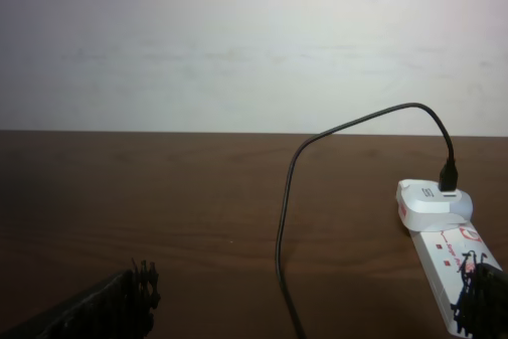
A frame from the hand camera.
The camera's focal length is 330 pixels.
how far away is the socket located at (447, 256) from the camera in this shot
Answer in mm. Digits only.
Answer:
304
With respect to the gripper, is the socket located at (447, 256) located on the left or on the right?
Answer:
right
